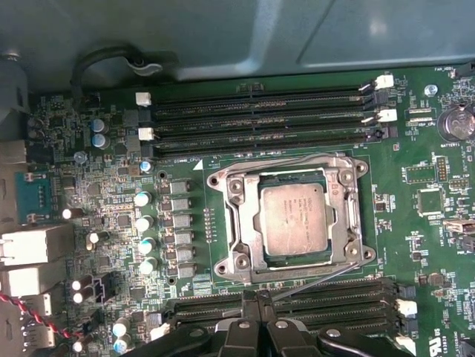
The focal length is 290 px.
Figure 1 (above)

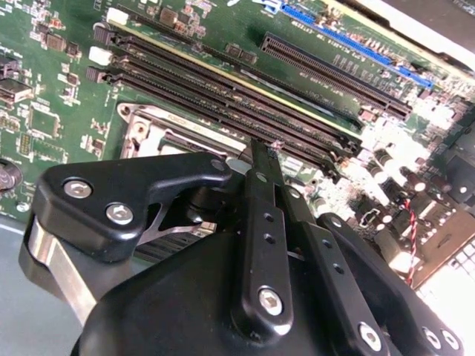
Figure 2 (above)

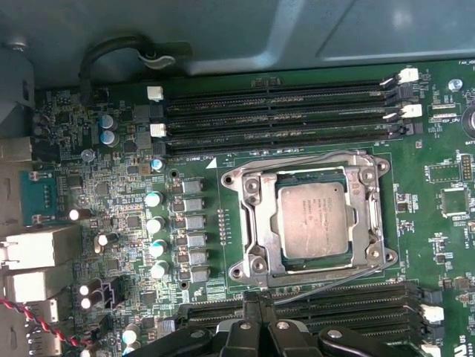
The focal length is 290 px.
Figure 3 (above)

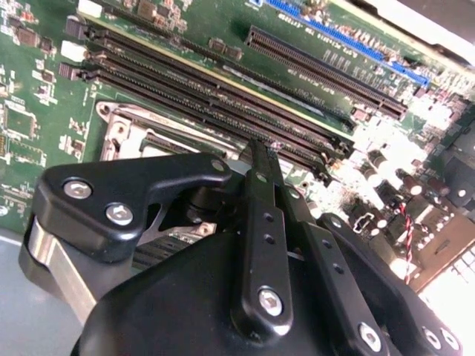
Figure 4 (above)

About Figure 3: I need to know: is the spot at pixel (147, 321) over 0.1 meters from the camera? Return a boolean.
True

